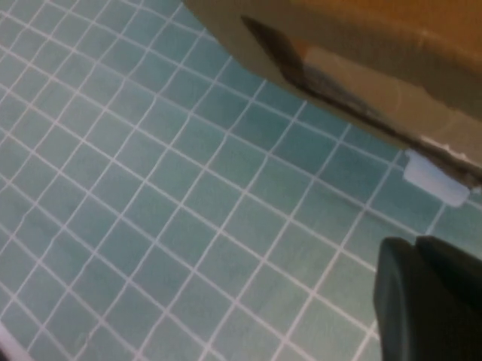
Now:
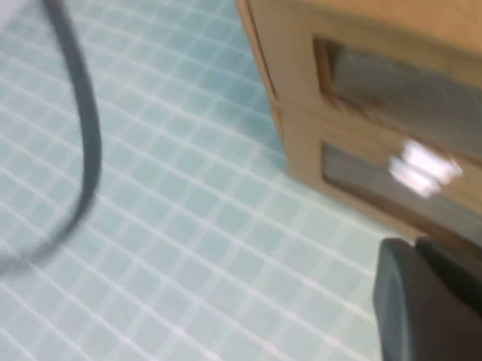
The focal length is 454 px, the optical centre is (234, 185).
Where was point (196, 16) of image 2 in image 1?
out of view
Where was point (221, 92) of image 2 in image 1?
out of view
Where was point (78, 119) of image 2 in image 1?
out of view
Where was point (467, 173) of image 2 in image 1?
out of view
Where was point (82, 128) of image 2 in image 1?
out of view
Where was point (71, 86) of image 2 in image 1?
out of view
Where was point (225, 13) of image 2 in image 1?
out of view
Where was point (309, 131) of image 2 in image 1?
out of view
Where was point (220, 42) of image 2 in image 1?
out of view
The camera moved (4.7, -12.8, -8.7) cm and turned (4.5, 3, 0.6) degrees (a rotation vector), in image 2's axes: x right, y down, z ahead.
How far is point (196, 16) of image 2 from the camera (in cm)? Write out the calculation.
Match in image 1: out of view, so can't triangulate
Depth by eye ≈ 70.6 cm
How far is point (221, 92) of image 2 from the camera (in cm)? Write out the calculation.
Match in image 1: out of view, so can't triangulate
Depth by eye ≈ 62.5 cm
